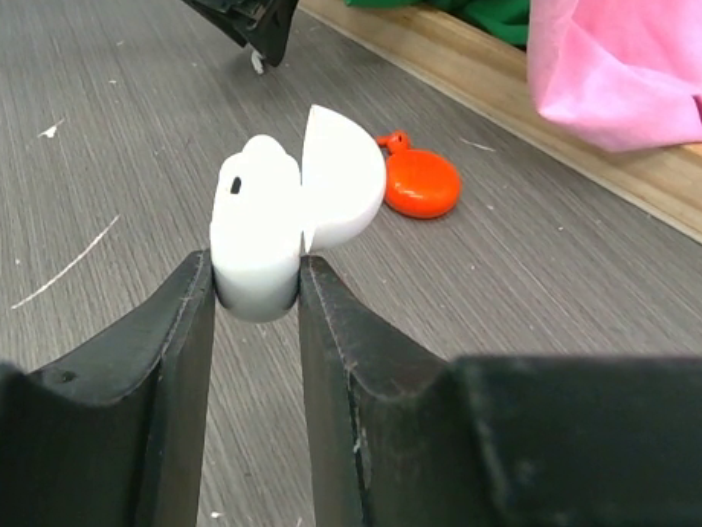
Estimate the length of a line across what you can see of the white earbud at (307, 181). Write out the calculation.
True span ≈ 4.8 cm
Endpoints: (215, 280), (358, 127)
Span in pixels = √((358 − 215)² + (280 − 127)²) = 209 px
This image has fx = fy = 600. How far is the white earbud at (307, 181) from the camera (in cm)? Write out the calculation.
Distance = focal length × true span ÷ span in pixels = 600 × 4.8 ÷ 209 = 13.8 cm
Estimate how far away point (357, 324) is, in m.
0.10
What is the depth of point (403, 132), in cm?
40.2
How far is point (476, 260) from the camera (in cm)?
33.8
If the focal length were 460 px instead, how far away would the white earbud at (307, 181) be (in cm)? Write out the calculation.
Distance = focal length × true span ÷ span in pixels = 460 × 4.8 ÷ 209 = 10.6 cm
